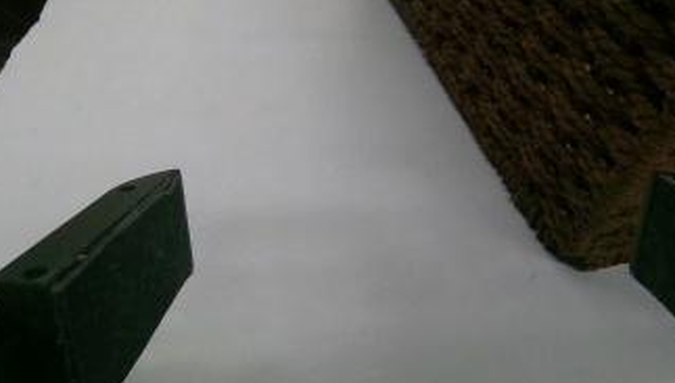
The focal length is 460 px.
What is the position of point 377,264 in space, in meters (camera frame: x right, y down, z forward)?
(0.014, 0.026, 0.163)

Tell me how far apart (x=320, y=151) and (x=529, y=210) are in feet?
0.299

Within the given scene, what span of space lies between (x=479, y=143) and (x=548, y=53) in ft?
0.193

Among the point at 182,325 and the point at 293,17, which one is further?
the point at 293,17

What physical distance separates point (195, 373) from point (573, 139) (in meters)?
0.143

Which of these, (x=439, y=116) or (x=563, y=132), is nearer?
(x=563, y=132)

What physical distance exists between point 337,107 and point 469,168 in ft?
0.233

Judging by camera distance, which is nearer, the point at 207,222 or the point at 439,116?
the point at 207,222

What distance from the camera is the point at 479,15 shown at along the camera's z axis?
0.201 meters

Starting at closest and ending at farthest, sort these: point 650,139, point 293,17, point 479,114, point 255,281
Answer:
point 650,139 < point 255,281 < point 479,114 < point 293,17

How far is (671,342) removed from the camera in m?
0.147

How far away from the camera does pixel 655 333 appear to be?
149mm

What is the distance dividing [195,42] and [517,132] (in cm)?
18.1

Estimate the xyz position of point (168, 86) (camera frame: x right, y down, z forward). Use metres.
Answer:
(-0.083, -0.052, 0.227)

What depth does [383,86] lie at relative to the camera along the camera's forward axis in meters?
0.239

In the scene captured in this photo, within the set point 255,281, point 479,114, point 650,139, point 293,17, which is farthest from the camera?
point 293,17

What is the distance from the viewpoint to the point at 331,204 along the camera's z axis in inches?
7.13

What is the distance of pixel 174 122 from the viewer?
20.9 centimetres

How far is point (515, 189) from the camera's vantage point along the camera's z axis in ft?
0.606

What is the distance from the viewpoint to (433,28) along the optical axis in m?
0.247

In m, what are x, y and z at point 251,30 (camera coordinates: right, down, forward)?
(-0.051, -0.096, 0.271)

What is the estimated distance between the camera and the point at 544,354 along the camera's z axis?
5.62 inches

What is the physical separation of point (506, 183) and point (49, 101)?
0.688 ft
